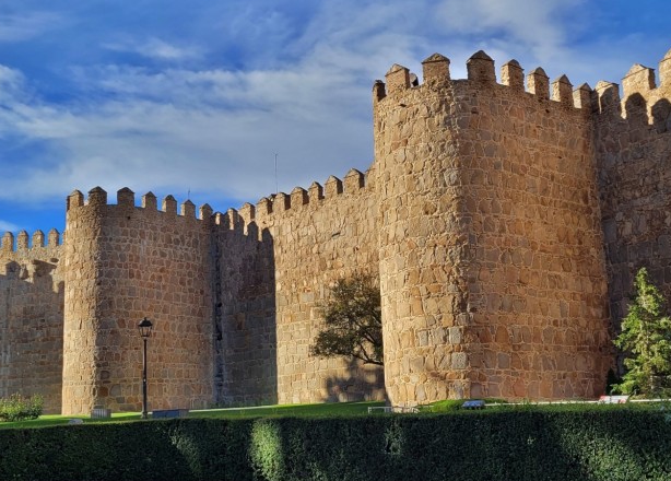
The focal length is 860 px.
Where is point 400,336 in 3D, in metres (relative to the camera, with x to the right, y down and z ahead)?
(1.30, 1.92, 17.17)

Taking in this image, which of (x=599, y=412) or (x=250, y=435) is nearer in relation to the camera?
(x=599, y=412)

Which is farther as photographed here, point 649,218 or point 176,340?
point 176,340

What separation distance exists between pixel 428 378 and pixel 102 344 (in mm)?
14404

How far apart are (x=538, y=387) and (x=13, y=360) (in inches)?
925

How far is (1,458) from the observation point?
14.3 metres

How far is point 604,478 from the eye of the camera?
8315 mm

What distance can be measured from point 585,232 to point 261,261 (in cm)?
1261

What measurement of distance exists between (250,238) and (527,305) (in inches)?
544

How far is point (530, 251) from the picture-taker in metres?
17.6

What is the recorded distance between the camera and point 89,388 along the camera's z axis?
27.1 m

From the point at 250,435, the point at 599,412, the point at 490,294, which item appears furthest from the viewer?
the point at 490,294

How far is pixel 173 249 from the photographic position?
29.7 meters

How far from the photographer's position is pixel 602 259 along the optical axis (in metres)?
18.9

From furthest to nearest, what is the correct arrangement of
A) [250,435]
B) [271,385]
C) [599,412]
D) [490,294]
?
[271,385]
[490,294]
[250,435]
[599,412]

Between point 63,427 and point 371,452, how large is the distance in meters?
6.72

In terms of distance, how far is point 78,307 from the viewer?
28.0 metres

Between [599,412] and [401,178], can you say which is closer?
[599,412]

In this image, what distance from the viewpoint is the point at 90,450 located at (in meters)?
15.0

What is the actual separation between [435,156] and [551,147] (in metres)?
2.89

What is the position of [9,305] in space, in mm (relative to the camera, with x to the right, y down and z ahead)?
(-13055, 2603, 33890)

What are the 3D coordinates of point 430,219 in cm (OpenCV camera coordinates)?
(189, -42, 1724)

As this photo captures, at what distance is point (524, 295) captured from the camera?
1722 centimetres
